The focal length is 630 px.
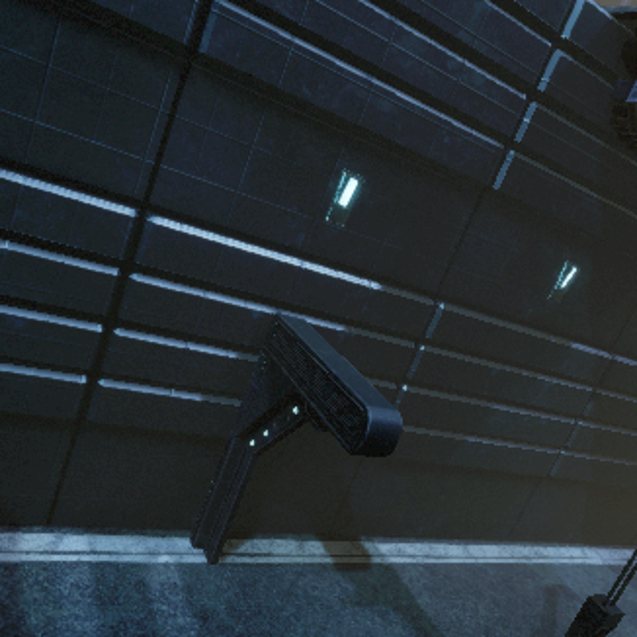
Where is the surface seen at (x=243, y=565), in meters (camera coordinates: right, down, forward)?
(-1.46, 4.85, 12.00)

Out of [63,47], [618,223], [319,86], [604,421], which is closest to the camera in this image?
[63,47]

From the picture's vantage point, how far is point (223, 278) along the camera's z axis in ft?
34.1

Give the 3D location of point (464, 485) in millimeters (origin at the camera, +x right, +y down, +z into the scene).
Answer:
(3653, 4206, 15374)

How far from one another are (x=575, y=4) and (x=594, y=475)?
39.5ft

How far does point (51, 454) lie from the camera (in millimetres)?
10542

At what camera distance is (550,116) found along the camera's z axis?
11.9 meters

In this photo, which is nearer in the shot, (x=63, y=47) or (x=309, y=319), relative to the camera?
(x=63, y=47)

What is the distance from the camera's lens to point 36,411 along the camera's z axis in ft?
32.6

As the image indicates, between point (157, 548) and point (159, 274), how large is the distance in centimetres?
524

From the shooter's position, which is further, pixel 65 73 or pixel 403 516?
pixel 403 516

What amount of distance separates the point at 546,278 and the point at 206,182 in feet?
25.9

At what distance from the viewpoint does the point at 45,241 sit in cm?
910

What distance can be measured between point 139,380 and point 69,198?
3.18 meters

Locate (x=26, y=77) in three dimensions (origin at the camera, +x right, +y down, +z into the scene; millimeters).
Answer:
(-3820, -3138, 8446)

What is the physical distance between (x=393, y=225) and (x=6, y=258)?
21.1 feet

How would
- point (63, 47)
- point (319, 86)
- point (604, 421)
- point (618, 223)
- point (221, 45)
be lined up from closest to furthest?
point (63, 47) → point (221, 45) → point (319, 86) → point (618, 223) → point (604, 421)

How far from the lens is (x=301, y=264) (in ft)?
35.9

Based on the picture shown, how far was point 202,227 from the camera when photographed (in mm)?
10292

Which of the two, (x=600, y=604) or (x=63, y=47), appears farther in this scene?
(x=600, y=604)

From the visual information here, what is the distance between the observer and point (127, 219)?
9431mm

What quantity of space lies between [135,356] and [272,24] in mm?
5498

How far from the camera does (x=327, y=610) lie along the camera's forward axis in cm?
1165
